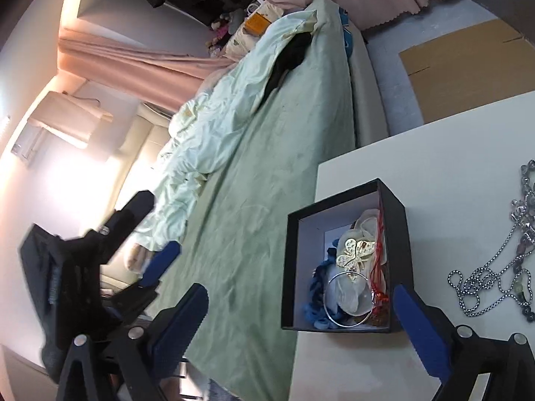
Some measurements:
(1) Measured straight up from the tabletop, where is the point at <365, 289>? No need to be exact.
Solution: 1 inch
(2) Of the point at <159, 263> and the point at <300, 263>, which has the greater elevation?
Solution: the point at <159, 263>
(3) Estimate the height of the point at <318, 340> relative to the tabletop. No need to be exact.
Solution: 0 inches
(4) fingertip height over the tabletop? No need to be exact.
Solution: 4 inches
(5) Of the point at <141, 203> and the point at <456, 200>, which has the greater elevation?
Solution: the point at <141, 203>
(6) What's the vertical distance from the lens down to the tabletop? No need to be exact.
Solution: 8 inches
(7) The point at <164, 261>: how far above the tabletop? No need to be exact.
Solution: 6 inches
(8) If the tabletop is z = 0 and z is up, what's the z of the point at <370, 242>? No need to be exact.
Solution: 1 inch
